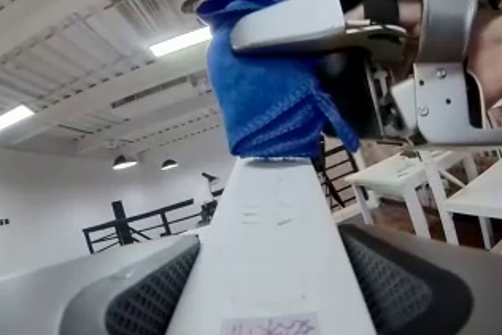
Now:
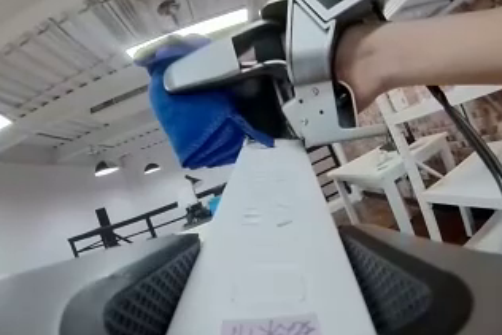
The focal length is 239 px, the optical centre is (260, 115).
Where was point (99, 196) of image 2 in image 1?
[117, 188]
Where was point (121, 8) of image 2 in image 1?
[145, 5]
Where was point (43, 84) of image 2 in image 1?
[66, 78]
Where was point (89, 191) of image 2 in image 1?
[108, 183]
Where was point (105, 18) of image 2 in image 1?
[129, 14]
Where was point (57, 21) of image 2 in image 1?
[82, 16]
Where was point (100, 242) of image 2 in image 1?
[115, 234]
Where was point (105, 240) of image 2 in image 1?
[120, 233]
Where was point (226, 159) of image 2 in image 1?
moved
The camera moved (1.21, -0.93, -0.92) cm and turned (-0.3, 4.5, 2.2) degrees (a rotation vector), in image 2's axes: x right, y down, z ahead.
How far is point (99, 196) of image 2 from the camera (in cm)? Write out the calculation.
Match in image 1: (117, 188)
Lens distortion: too large to triangulate
Estimated depth ≈ 423.3 cm
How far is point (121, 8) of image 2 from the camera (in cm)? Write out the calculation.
Match in image 1: (145, 5)
Lens distortion: too large to triangulate
Estimated depth ≈ 207.3 cm
